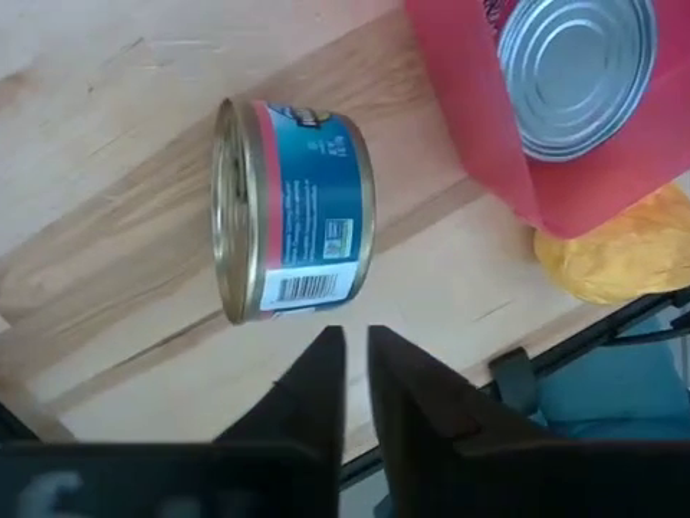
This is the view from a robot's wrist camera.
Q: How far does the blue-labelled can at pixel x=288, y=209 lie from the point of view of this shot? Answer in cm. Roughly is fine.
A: 15 centimeters
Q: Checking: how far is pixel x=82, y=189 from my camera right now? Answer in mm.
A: 195 millimeters
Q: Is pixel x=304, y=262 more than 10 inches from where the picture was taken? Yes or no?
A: no
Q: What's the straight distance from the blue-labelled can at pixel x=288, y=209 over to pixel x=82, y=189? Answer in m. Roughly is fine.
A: 0.11 meters
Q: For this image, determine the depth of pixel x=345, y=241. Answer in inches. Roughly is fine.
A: 6 inches
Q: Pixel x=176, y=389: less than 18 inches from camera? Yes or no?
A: yes
